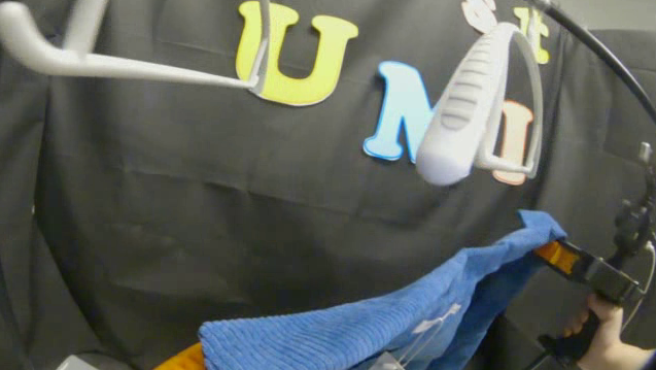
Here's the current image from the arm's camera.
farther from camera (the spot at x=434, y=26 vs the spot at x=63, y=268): The spot at x=434, y=26.
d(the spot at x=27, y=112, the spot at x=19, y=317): 64 cm.
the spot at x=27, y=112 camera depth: 50 cm.
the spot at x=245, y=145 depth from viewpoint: 81 cm.
